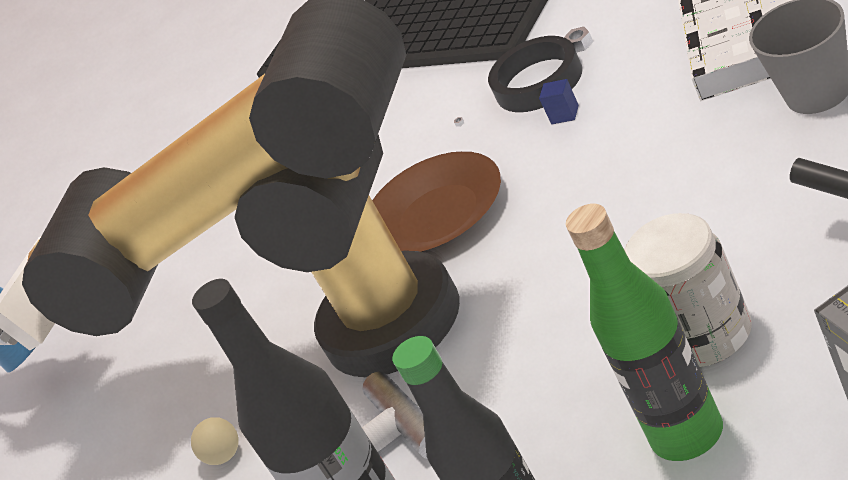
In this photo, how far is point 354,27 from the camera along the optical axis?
52.40 inches

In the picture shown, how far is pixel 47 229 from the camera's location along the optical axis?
1.465 metres

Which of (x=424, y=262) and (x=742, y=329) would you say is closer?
(x=742, y=329)

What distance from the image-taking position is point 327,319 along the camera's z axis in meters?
1.528

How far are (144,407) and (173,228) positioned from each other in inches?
10.36

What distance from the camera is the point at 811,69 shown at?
1.474 metres

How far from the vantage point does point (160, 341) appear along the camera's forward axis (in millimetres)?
1676

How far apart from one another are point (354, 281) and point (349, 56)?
0.234 metres

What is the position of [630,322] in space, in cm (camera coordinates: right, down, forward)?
(14.8, 5.9, 118.5)

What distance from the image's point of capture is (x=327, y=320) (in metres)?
1.527

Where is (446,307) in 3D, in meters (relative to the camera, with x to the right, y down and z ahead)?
(0.020, 0.061, 1.489)

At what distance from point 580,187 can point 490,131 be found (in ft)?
0.552

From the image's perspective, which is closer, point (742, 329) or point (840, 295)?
point (840, 295)

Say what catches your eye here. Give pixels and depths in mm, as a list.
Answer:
- nut (579, 38): 1748 mm

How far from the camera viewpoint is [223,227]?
178.6cm

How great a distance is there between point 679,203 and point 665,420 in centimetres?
31.3

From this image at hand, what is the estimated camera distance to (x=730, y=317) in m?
1.307

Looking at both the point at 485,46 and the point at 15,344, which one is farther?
the point at 485,46
